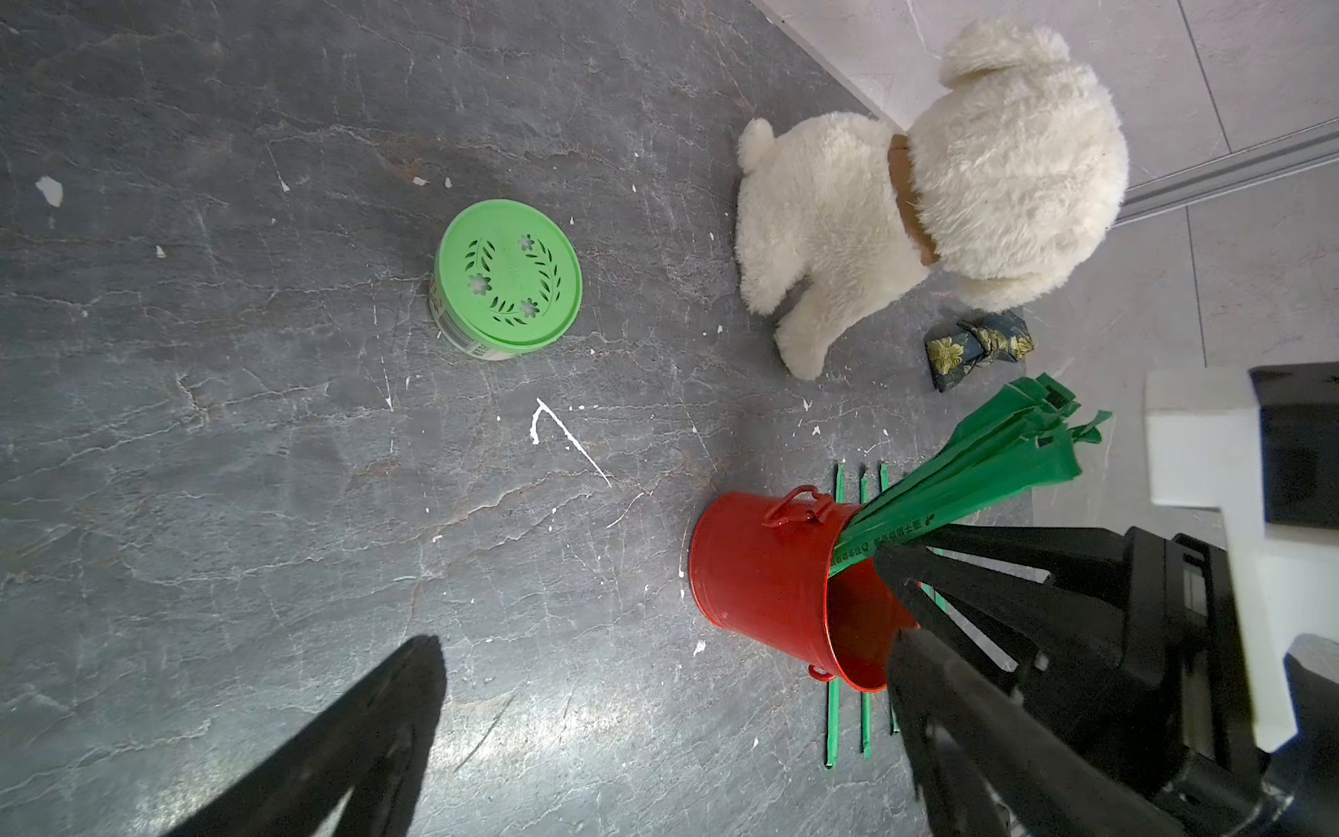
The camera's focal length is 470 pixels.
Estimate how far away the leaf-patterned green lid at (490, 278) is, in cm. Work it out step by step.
Real size ≈ 6.9 cm
Endpoints: (433, 269), (582, 293)
Size in the image = √((582 - 433)² + (293 - 269)²) = 151 px
Depth = focal length · real size / size in the image = 470 · 6.9 / 151 = 21.5 cm
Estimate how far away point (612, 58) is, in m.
0.325
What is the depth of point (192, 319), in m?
0.193
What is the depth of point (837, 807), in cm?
38.9
